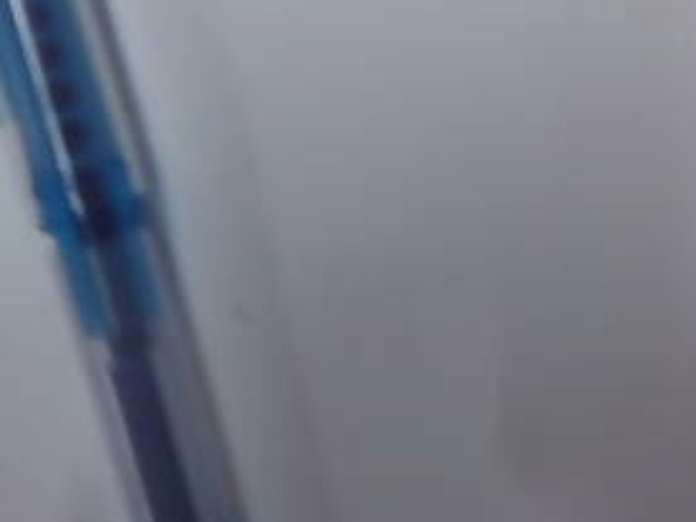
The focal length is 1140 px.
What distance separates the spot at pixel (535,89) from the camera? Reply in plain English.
The distance from the camera to the spot at pixel (535,89) is 132 mm.

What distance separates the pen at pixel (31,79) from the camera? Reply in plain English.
The distance from the camera to the pen at pixel (31,79) is 127 mm.

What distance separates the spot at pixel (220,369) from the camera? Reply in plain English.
The distance from the camera to the spot at pixel (220,369) is 138 mm.

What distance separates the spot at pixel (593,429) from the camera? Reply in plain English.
The distance from the camera to the spot at pixel (593,429) is 137 mm.

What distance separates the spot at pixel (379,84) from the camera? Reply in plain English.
The distance from the camera to the spot at pixel (379,84) is 132 mm.

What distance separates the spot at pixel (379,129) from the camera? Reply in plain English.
The distance from the camera to the spot at pixel (379,129) is 133 mm.

